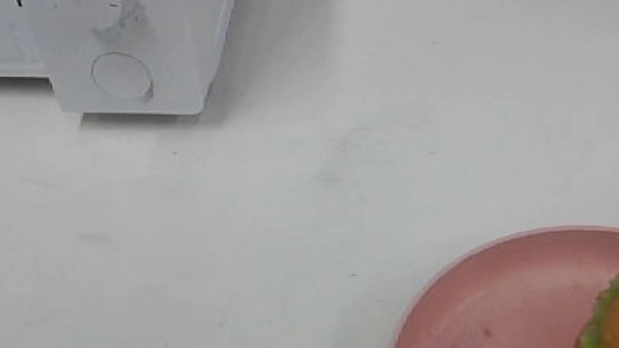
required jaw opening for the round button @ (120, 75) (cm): 3.5
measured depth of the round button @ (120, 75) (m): 0.502
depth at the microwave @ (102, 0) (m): 0.443
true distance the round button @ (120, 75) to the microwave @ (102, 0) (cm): 6.5
